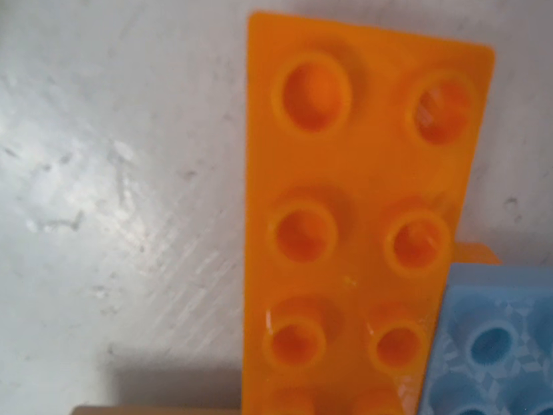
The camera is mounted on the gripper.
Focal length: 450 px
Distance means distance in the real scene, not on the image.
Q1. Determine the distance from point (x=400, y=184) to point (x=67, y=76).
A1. From point (x=400, y=184) to point (x=67, y=76) it is 0.05 metres.

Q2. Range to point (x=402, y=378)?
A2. Point (x=402, y=378) lies at roughly 0.08 metres from the camera.

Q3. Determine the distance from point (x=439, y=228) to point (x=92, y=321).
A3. The direct distance between point (x=439, y=228) and point (x=92, y=321) works out to 0.07 metres.

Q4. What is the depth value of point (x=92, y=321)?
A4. In this image, the depth of point (x=92, y=321) is roughly 0.09 metres.

